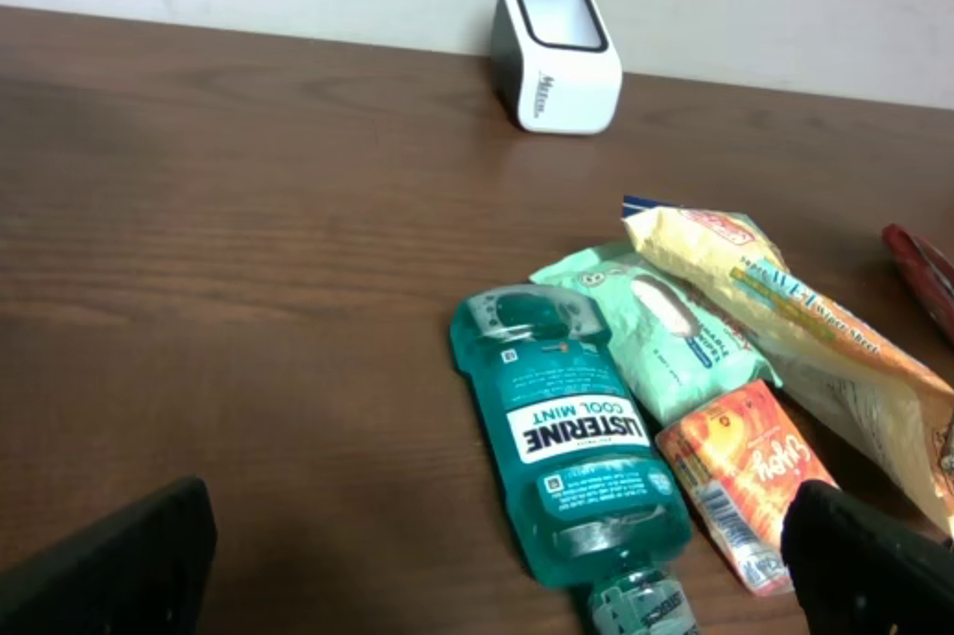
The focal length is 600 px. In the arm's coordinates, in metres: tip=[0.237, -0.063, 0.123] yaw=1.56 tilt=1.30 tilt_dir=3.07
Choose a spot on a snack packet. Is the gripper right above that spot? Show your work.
Snack packet: pixel (870, 392)
Where the gripper would land: below the picture
Offset right in the picture ≈ 0.180 m
Offset up in the picture ≈ 0.116 m
Picture right, in the arm's axes = (cos(yaw), sin(yaw)) = (cos(1.56), sin(1.56)) = (0.011, 1.000)
Picture up, in the arm's axes = (-sin(yaw), cos(yaw)) = (-1.000, 0.011)
Move = offset right * picture right + offset up * picture up = 0.180 * (0.011, 1.000) + 0.116 * (-1.000, 0.011) = (-0.114, 0.181) m
Target = tip + move = (0.237, -0.063) + (-0.114, 0.181) = (0.123, 0.118) m
Length of the move = sqrt((-0.114)^2 + 0.181^2) = 0.214 m
Lined up (within 0.02 m)? 0.214 >= 0.02, so no
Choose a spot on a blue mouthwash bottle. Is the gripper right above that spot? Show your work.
Blue mouthwash bottle: pixel (591, 495)
Where the gripper would land: below the picture
Offset right in the picture ≈ 0.057 m
Offset up in the picture ≈ 0.066 m
Picture right, in the arm's axes = (cos(yaw), sin(yaw)) = (cos(1.56), sin(1.56)) = (0.011, 1.000)
Picture up, in the arm's axes = (-sin(yaw), cos(yaw)) = (-1.000, 0.011)
Move = offset right * picture right + offset up * picture up = 0.057 * (0.011, 1.000) + 0.066 * (-1.000, 0.011) = (-0.065, 0.058) m
Target = tip + move = (0.237, -0.063) + (-0.065, 0.058) = (0.172, -0.005) m
Length of the move = sqrt((-0.065)^2 + 0.058^2) = 0.087 m
Lined up (within 0.02 m)? 0.087 >= 0.02, so no
